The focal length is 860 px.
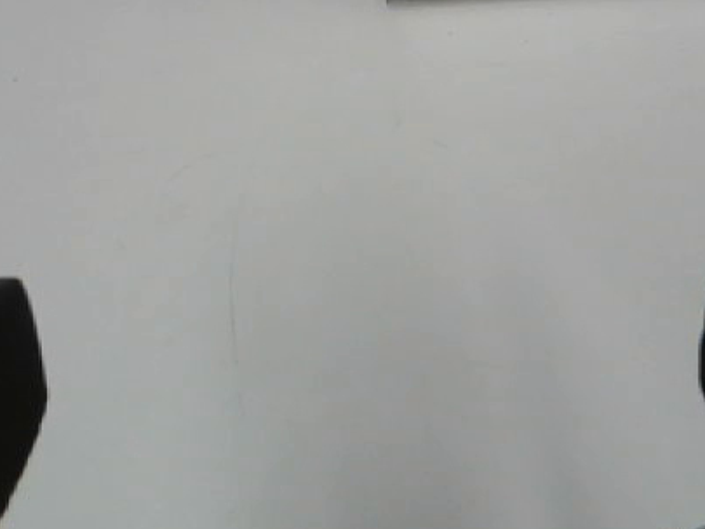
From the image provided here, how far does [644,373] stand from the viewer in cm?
39.7

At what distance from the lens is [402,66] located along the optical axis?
499 mm

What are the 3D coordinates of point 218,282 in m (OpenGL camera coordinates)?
(-0.065, -0.009, -0.422)

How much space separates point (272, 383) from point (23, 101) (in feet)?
0.74

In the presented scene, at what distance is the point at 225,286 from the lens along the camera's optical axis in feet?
1.38

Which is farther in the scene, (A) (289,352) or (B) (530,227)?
(B) (530,227)

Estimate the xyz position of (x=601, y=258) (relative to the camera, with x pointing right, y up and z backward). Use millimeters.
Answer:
(124, 3, -428)

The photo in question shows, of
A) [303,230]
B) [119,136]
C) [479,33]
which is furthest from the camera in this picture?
[479,33]

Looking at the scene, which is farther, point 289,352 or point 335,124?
point 335,124

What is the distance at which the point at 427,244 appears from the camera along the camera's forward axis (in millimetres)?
433

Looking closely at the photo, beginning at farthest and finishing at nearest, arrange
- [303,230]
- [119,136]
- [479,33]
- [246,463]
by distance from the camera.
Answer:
1. [479,33]
2. [119,136]
3. [303,230]
4. [246,463]

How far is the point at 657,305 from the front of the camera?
0.41m

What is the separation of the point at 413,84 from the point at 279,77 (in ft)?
0.26

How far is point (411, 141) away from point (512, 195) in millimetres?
64

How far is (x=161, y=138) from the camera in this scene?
47.0 cm

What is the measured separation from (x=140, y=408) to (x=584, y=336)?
0.20 m

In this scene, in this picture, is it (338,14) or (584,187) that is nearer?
(584,187)

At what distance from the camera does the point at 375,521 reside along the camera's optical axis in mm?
363

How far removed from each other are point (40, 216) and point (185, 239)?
75 millimetres

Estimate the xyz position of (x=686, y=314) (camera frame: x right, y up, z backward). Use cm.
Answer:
(15.9, -2.3, -41.2)

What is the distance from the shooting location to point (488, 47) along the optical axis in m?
0.51

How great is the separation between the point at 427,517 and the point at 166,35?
31.8 centimetres

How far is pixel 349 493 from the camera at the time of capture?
369mm
